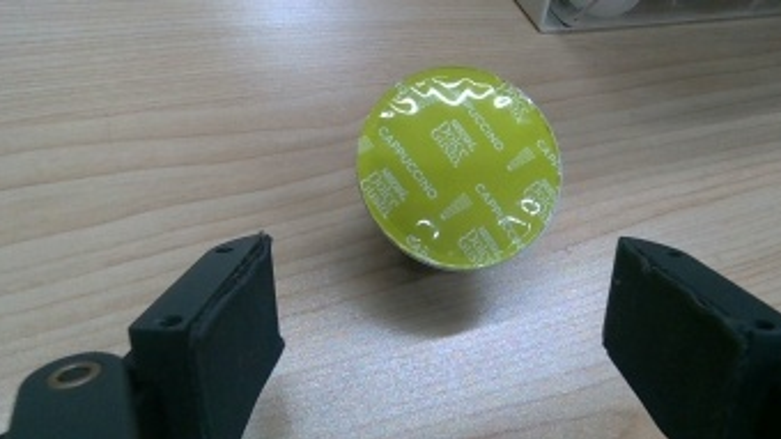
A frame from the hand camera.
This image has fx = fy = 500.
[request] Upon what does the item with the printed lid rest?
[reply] On a light wood-grain surface
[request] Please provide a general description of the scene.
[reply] A capsule with a shiny yellow-green lid, printed with the word "CAPPUCCINO", rests on a light wood-grain surface between two dark gripper fingers. Part of a pale container holding a whitish object is visible at the upper right.
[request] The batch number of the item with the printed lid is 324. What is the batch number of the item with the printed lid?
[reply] The batch number of the item is 324.
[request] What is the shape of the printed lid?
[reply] Round
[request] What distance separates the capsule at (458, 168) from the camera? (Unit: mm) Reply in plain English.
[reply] Approximately 123 mm.
